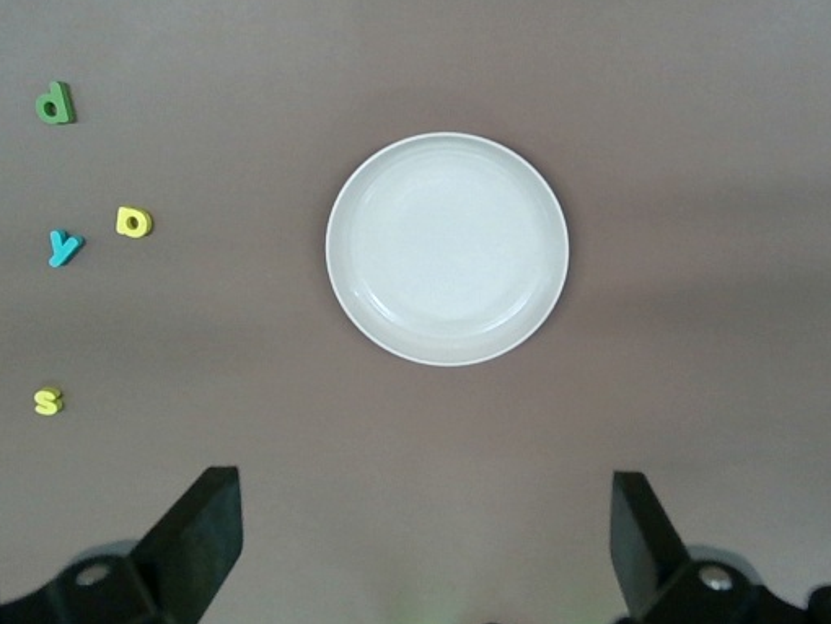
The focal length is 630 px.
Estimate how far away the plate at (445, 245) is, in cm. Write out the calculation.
Actual size ≈ 19.8 cm
Edges: (326, 249), (567, 249)
Apparent size = 567 − 326 = 241 px
Distance = focal length × actual size / apparent size = 630 × 19.8 / 241 = 51.8 cm
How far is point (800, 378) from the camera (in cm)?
57.0
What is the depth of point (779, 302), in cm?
55.1
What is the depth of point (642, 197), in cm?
52.6
